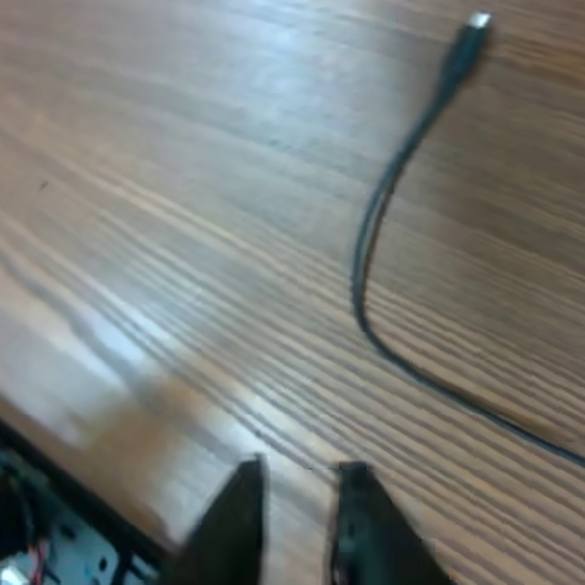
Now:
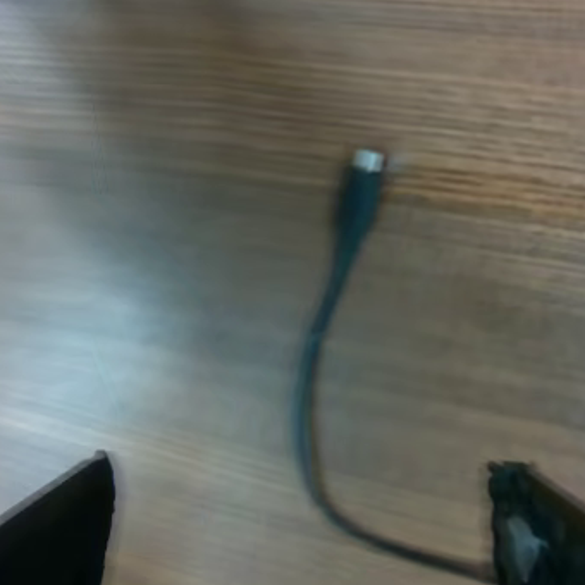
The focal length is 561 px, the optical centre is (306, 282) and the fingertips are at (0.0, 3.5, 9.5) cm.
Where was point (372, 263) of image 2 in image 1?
[461, 104]
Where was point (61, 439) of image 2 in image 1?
[172, 220]
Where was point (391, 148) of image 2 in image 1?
[499, 19]
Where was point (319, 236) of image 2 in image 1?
[429, 79]
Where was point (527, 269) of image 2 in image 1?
[570, 125]
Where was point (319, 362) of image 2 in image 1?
[398, 179]
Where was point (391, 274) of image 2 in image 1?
[472, 115]
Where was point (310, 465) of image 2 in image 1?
[359, 271]
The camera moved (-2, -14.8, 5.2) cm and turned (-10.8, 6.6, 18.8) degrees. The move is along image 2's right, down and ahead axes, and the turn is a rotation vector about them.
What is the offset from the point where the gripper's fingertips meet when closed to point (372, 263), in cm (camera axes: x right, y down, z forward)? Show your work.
Match in image 1: (461, 104)
Lens distortion: small
With the camera's turn undone = (461, 104) rotated by (10.8, -6.6, -18.8) degrees = (317, -49)
Parallax in y = -49 - 263 = -312 px
Pixels from centre = -49 - 282 = -331 px
Depth = (focal length · move down - pixels from centre · move ahead) / parallax = (561 · (-14.8) - (-331) · 5.2) / (-312) = (-8302.8 - (-1721.2)) / (-312) = -6581.6 / (-312) = 21.1 cm
Right of the camera = (x - centre x) · depth / focal length = (372 - 306) · 21.1 / 561 = 2.5 cm
Down from the camera = (y - centre y) · depth / focal length = (263 - 282) · 21.1 / 561 = -0.7 cm
From the fingertips = (right, down, depth) - fingertips = (2.5, -0.7, 21.1) - (0.0, 3.5, 9.5) = (2.5, -4.2, 11.6) cm
Between the fingers? no
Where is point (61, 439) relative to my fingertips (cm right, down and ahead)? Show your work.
Match in image 1: (172, 220)
Lens distortion: small
With the camera's turn undone = (172, 220) rotated by (10.8, -6.6, -18.8) degrees = (65, 169)
Parallax in y = 169 - 439 = -270 px
Pixels from centre = 169 - 282 = -113 px
Depth = (focal length · move down - pixels from centre · move ahead) / parallax = (561 · (-14.8) - (-113) · 5.2) / (-270) = (-8302.8 - (-587.6)) / (-270) = -7715.2 / (-270) = 28.6 cm
Right of the camera = (x - centre x) · depth / focal length = (61 - 306) · 28.6 / 561 = -12.5 cm
Down from the camera = (y - centre y) · depth / focal length = (439 - 282) · 28.6 / 561 = 8.0 cm
From the fingertips = (right, down, depth) - fingertips = (-12.5, 8.0, 28.6) - (0.0, 3.5, 9.5) = (-12.5, 4.5, 19.1) cm
Between the fingers? no
